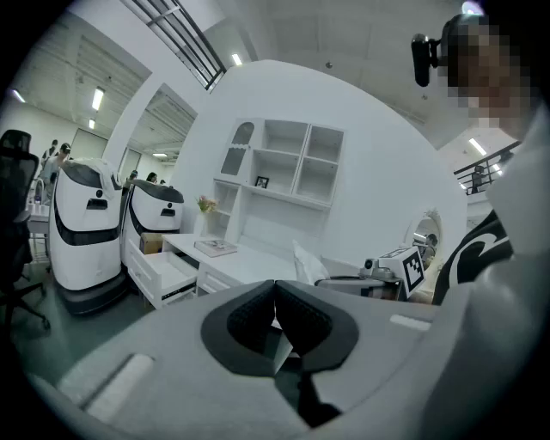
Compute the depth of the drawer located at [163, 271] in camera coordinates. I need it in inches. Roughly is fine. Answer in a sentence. The depth of the drawer located at [163, 271] is 26 in.
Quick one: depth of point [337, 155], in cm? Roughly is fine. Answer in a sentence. Point [337, 155] is at a depth of 109 cm.
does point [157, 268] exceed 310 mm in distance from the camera Yes.
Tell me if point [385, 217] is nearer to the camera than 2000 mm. Yes.
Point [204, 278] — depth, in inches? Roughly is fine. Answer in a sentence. Point [204, 278] appears at a camera distance of 25 in.
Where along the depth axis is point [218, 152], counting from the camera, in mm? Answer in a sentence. The range from the camera to point [218, 152] is 1437 mm.
